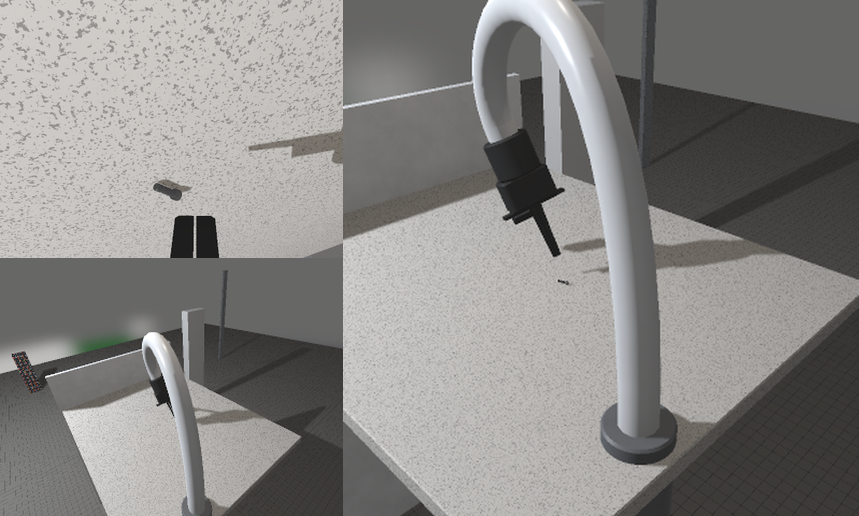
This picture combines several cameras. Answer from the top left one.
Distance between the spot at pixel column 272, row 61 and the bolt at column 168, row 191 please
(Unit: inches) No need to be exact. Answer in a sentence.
A string stretched from the spot at pixel column 272, row 61 to the bolt at column 168, row 191 would measure 3in.
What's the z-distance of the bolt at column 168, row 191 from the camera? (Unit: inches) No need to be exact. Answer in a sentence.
From the lens, the bolt at column 168, row 191 is about 5in away.
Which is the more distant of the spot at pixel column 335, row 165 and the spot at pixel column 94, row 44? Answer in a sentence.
Comparing the spot at pixel column 94, row 44 and the spot at pixel column 335, row 165, the more distant object is the spot at pixel column 335, row 165.
